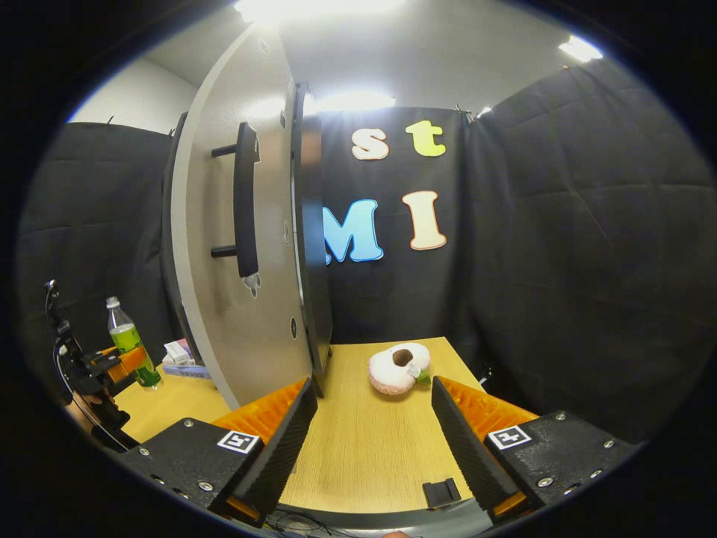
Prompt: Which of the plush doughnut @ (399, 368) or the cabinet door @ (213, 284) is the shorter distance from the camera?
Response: the cabinet door

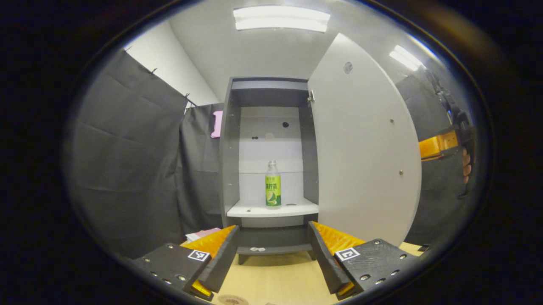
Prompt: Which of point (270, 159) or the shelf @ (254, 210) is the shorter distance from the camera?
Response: the shelf @ (254, 210)

